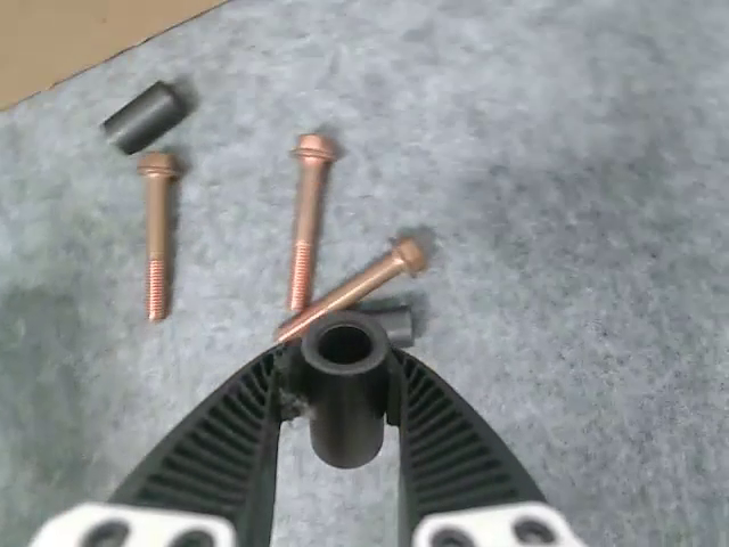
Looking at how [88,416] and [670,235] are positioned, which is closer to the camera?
[670,235]

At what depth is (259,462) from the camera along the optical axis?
0.295ft

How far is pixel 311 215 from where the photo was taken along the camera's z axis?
0.221 metres

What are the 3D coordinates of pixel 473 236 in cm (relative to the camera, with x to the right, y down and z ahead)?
(4.8, -1.3, 22.0)

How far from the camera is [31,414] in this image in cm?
24.6

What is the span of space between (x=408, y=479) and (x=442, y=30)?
0.195 m

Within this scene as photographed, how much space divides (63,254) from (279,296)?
0.106 m

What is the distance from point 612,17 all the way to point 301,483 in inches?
9.31

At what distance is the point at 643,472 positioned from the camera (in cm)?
20.7

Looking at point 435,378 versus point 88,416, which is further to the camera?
point 88,416

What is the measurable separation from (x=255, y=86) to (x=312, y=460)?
169mm

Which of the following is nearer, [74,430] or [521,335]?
[521,335]

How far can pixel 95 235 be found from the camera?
243 millimetres

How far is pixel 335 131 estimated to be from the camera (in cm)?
22.9

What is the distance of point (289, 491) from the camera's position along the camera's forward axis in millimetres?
229

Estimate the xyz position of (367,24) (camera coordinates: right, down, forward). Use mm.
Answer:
(4, -106, 228)

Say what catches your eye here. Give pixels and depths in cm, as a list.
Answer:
- tilted bolt (354,288): 21.7 cm
- grey mat (591,170): 21.3 cm

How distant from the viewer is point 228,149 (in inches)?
9.28
